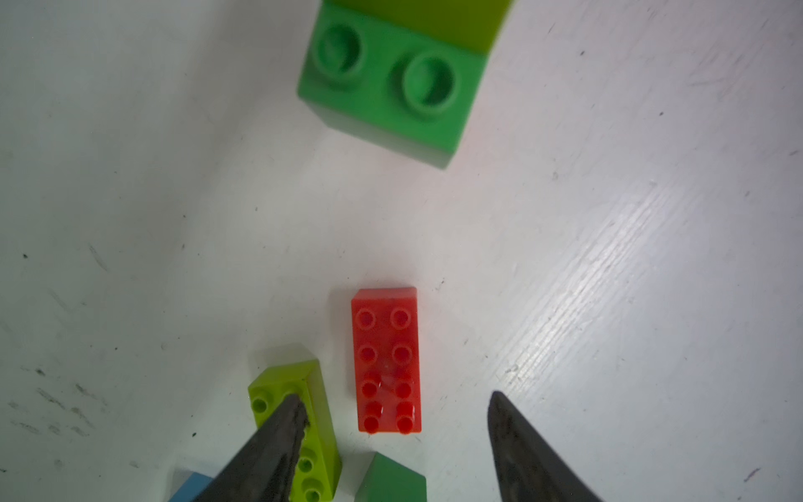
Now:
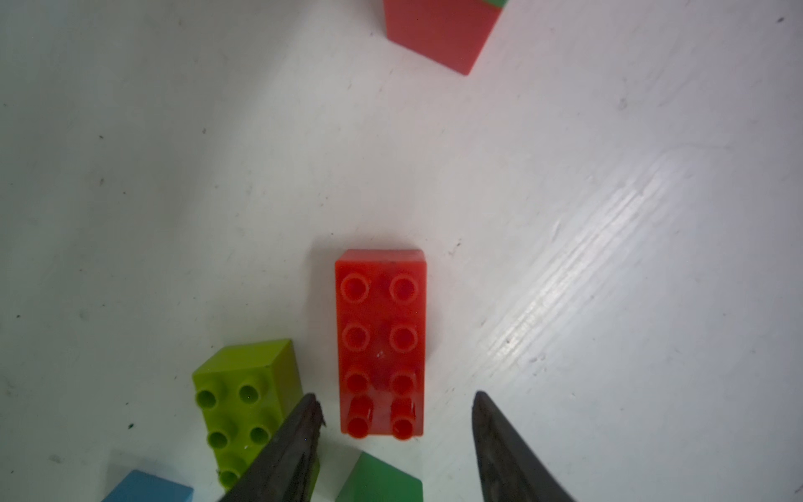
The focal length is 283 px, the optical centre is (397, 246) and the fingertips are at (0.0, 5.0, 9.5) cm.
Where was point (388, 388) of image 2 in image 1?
[392, 393]
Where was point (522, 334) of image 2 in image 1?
[498, 350]
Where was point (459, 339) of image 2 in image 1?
[448, 355]
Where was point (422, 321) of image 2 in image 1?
[415, 341]
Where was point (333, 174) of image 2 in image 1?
[348, 235]
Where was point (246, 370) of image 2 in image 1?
[287, 383]
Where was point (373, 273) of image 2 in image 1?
[378, 307]
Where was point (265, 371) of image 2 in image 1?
[301, 383]
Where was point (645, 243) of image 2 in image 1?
[586, 276]
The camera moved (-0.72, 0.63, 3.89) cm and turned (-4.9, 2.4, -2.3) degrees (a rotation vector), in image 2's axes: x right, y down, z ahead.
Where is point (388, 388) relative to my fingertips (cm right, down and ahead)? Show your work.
In image 1: (392, 393)
Lens distortion: small, but non-square pixels can throw off triangulation
Estimated depth ≈ 10.3 cm
Right of the camera ≈ -0.3 cm
Down from the camera ≈ 4.9 cm
From the fingertips = (right, down, depth) - fingertips = (-0.3, 4.9, 10.3) - (0.0, 5.0, 9.5) = (-0.3, -0.1, 0.8) cm
Between the fingers? maybe
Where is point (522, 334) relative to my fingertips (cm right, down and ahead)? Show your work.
In image 1: (498, 350)
Lens distortion: small
Corrected for the turn = (498, 350) rotated by (4.9, -2.4, 2.3) degrees = (479, 326)
Disparity in x = 479 - 522 = -43 px
Pixels from centre = 479 - 397 = 82 px
Depth = (focal length × move right - pixels from centre × move ahead) / disparity = (283 × (-0.72) - 82 × 3.89) / (-43) = (-203.76 - 318.98) / (-43) = -522.74 / (-43) = 12.2 cm
Right of the camera ≈ 5.4 cm
Down from the camera ≈ 3.6 cm
From the fingertips = (right, down, depth) - fingertips = (5.4, 3.6, 12.2) - (0.0, 5.0, 9.5) = (5.4, -1.4, 2.7) cm
Between the fingers? no
